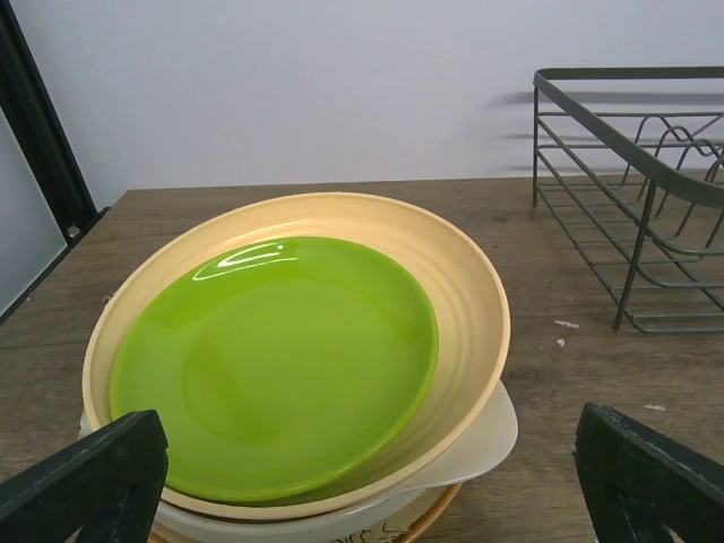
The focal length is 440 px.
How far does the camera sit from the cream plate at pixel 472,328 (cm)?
Roughly 20.9 centimeters.

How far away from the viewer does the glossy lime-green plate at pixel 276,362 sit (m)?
Roughly 0.216 meters.

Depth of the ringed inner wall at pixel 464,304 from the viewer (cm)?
Roughly 22.2 centimeters.

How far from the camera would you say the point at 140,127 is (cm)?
Roughly 44.0 centimeters.

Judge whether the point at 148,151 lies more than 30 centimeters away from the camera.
Yes.

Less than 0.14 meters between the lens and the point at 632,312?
No.

